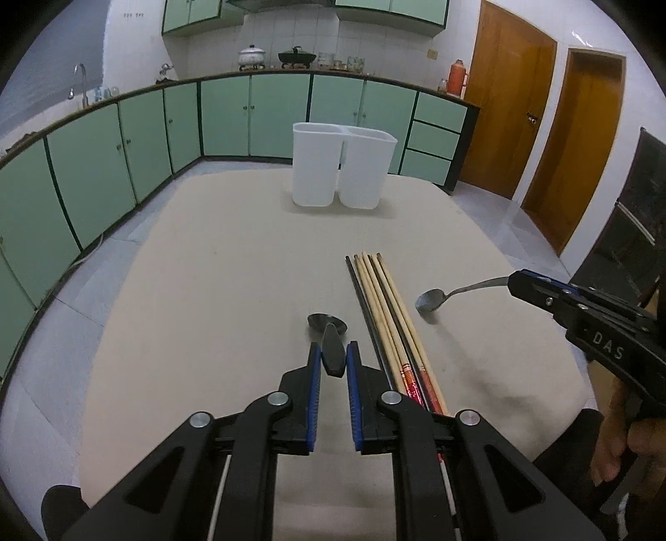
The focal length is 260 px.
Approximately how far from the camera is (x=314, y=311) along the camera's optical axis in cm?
25.2

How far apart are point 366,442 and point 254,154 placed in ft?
7.145

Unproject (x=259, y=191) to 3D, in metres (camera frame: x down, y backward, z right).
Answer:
(-0.161, -0.417, -0.128)

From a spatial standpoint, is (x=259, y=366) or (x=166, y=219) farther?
(x=166, y=219)

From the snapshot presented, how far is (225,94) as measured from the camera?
1455 mm

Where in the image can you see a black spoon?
(328, 327)

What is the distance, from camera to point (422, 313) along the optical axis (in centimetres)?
26.7

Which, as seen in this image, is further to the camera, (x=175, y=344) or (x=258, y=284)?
(x=258, y=284)

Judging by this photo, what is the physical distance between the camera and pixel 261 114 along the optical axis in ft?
5.178

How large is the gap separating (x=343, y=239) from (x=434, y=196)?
0.946 feet

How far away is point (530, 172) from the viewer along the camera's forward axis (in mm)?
1845

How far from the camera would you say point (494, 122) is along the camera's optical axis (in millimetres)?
1693

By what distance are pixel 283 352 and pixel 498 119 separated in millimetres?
2685

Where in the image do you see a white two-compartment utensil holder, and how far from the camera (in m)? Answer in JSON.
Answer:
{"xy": [343, 166], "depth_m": 0.353}

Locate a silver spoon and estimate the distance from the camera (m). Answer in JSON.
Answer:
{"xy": [433, 300], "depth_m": 0.263}

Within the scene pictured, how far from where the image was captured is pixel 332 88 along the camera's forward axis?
1.397m

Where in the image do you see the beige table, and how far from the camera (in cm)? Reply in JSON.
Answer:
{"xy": [207, 291], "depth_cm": 25.2}

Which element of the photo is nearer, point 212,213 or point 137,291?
point 137,291

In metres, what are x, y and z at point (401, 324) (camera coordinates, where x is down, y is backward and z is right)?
(0.042, -0.251, 0.070)

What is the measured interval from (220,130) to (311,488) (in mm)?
2275

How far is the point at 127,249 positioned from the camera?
3.311ft
